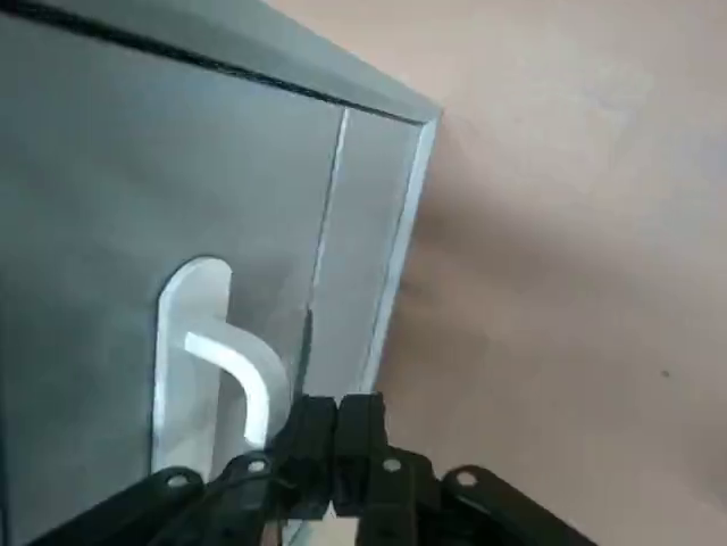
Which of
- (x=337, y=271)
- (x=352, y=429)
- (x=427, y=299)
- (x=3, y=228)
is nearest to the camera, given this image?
(x=3, y=228)

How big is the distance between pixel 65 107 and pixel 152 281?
0.048m

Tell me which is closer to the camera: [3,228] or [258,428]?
[3,228]

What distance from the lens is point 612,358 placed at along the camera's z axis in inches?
13.43

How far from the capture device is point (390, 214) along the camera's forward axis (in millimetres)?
324

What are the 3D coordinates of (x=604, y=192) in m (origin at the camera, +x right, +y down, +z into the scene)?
(0.172, -0.061, 0.315)

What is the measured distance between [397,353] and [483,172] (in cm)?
17.5

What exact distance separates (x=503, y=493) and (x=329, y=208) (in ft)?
0.499

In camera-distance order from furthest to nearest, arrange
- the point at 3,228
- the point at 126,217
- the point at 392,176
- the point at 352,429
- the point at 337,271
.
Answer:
1. the point at 392,176
2. the point at 337,271
3. the point at 352,429
4. the point at 126,217
5. the point at 3,228

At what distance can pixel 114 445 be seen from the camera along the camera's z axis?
0.119m

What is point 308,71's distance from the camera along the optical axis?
144mm

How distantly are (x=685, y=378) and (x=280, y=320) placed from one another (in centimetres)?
31.2

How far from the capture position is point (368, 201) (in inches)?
10.55

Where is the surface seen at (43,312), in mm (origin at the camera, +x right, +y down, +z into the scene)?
(-65, 7, 88)

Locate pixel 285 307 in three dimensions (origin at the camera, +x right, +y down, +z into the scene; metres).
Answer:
(-0.037, 0.014, 0.200)

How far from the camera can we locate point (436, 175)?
0.352 meters

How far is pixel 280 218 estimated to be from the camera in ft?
0.560

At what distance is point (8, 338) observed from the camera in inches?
3.27

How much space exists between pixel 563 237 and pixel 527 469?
208mm

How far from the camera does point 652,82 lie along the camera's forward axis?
11.41 inches

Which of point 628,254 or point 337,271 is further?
point 628,254

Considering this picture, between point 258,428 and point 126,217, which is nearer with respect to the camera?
point 126,217

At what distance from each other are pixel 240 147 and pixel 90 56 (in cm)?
5.4
